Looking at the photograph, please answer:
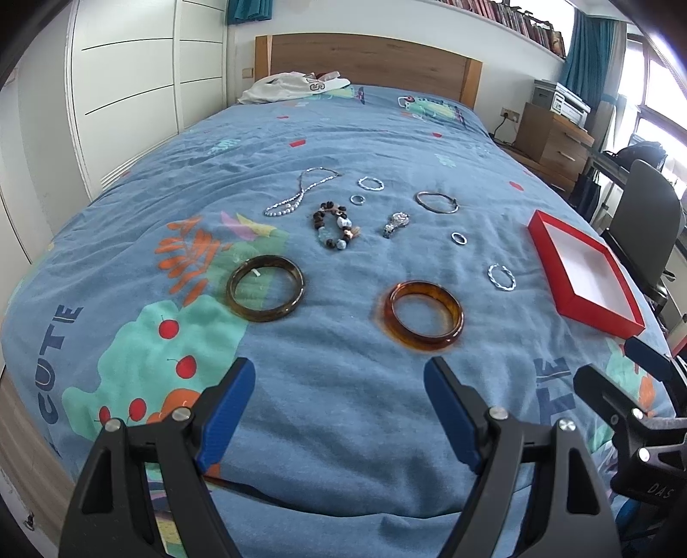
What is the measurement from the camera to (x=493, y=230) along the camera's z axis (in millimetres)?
333

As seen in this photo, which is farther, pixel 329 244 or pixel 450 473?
pixel 329 244

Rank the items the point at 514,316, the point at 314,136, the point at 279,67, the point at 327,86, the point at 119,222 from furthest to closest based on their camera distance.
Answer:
the point at 279,67, the point at 327,86, the point at 314,136, the point at 119,222, the point at 514,316

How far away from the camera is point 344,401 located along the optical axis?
17.3 centimetres

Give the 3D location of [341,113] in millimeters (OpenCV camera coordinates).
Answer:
(3, -672, 852)

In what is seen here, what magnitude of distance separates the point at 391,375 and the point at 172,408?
17.0 centimetres

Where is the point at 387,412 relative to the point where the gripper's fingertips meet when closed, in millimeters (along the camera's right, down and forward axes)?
(34, 52, 39)

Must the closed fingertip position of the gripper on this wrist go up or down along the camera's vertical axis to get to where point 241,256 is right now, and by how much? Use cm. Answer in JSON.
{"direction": "up", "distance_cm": 6.9}

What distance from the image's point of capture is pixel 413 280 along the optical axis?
0.838 ft

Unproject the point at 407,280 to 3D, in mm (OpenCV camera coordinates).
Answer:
(67, -9, 258)

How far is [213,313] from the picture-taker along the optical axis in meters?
0.22

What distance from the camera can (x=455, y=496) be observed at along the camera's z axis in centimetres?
13.2

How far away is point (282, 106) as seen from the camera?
940 millimetres

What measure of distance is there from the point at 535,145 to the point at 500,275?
187.2 centimetres

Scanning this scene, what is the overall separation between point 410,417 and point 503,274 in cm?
20.9

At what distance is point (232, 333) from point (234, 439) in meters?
0.09

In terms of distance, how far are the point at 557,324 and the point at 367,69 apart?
1835 mm

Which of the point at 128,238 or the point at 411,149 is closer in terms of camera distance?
the point at 128,238

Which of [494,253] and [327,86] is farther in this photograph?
[327,86]

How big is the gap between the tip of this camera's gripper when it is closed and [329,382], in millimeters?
62

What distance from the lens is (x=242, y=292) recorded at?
0.24 metres

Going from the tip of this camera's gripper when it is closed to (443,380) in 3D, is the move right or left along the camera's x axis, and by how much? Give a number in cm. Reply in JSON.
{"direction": "right", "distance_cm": 4.1}

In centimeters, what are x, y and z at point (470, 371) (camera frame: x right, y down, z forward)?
(10.8, 6.8, 19.2)

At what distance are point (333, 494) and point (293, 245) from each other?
0.24 metres

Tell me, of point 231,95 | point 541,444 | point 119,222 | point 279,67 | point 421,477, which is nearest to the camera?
point 541,444

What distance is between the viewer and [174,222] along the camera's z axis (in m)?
0.30

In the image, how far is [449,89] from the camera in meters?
1.31
